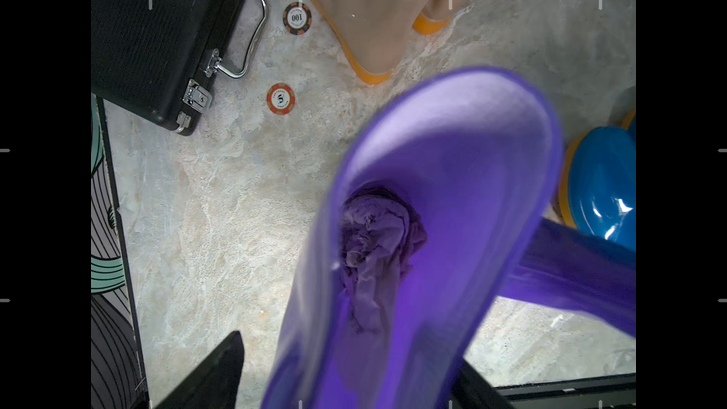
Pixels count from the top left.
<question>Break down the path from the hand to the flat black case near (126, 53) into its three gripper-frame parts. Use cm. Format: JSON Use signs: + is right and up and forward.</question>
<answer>{"right_cm": -24.5, "up_cm": 12.0, "forward_cm": 26.0}</answer>
